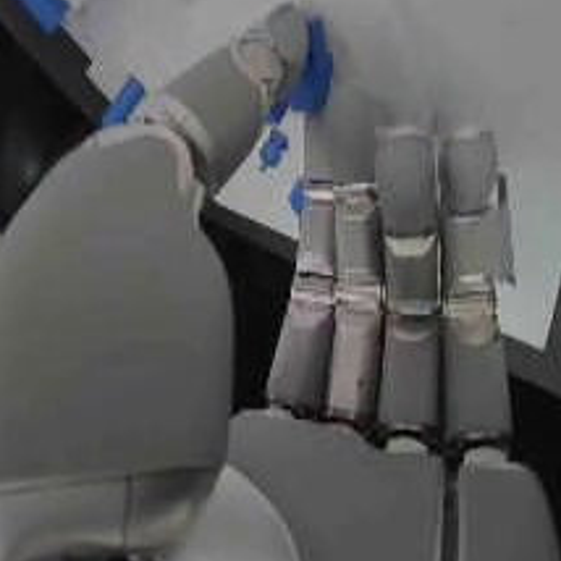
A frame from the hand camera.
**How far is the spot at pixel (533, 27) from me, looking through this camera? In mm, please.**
I'd estimate 70 millimeters.

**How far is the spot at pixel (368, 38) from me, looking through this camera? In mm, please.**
I'd estimate 101 millimeters.

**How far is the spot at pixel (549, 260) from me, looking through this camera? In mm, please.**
I'd estimate 138 millimeters.

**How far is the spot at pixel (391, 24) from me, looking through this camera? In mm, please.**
I'd estimate 92 millimeters.

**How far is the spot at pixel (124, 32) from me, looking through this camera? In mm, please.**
I'd estimate 196 millimeters.

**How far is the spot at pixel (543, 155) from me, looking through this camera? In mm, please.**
I'd estimate 100 millimeters.

